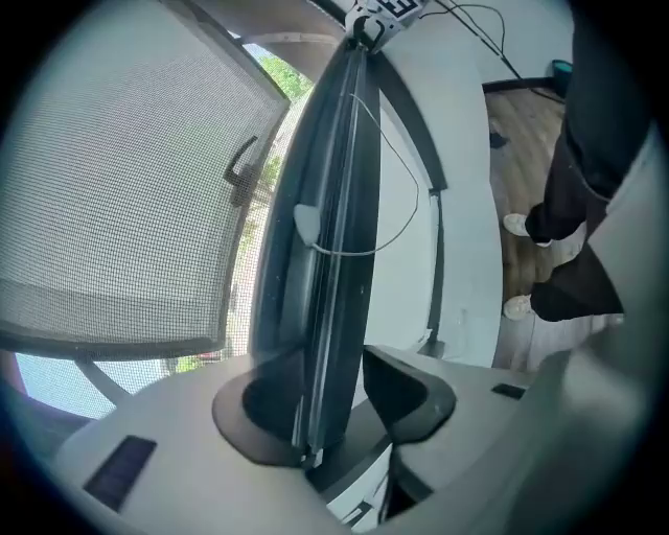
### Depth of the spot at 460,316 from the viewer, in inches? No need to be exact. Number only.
26

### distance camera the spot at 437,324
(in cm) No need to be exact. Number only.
70

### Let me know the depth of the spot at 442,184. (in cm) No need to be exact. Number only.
75

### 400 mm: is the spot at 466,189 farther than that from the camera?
Yes

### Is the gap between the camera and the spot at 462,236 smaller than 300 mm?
No

